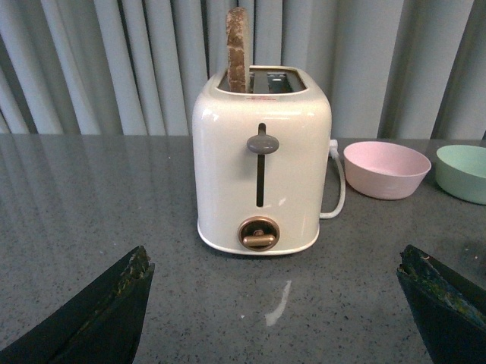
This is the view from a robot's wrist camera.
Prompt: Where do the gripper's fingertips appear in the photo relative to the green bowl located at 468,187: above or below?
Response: below

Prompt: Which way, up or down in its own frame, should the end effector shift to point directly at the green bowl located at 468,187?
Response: down

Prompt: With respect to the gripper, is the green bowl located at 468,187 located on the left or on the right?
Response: right

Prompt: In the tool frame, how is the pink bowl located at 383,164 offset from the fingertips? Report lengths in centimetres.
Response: right by 21.8 centimetres, down by 14.3 centimetres, forward by 35.8 centimetres

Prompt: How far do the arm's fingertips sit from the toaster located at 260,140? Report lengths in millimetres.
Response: 142 millimetres

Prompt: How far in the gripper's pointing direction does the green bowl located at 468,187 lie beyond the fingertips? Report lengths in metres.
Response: 0.273 metres

